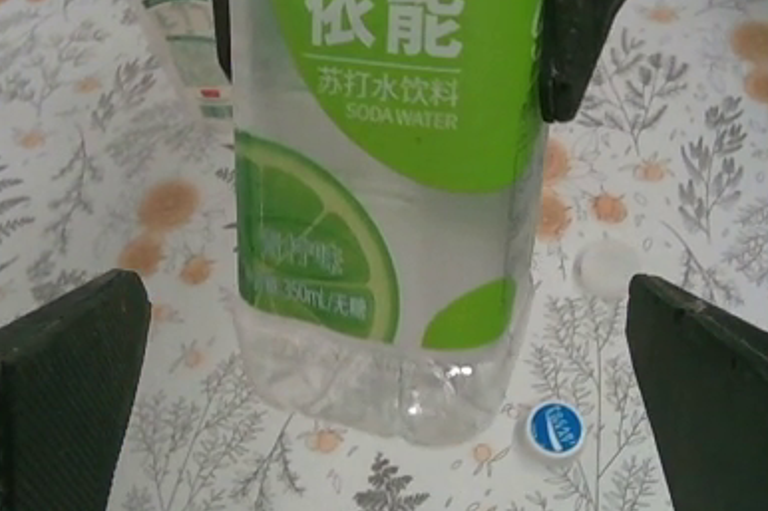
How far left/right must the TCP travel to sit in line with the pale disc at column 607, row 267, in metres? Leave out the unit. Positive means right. 0.127
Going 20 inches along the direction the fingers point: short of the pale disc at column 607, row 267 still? no
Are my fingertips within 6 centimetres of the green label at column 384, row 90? yes
